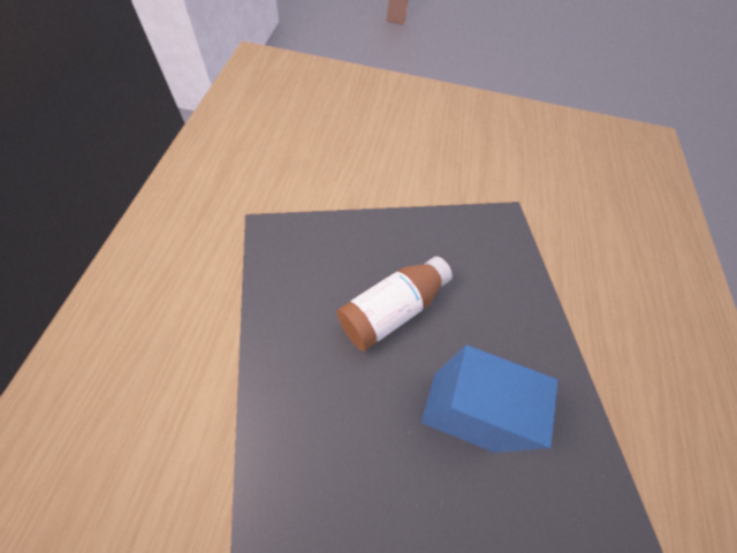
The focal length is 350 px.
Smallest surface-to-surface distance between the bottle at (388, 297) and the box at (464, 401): 5 cm
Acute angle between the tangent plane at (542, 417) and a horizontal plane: 0°
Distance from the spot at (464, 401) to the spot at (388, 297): 12 cm
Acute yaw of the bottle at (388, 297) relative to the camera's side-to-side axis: 37°
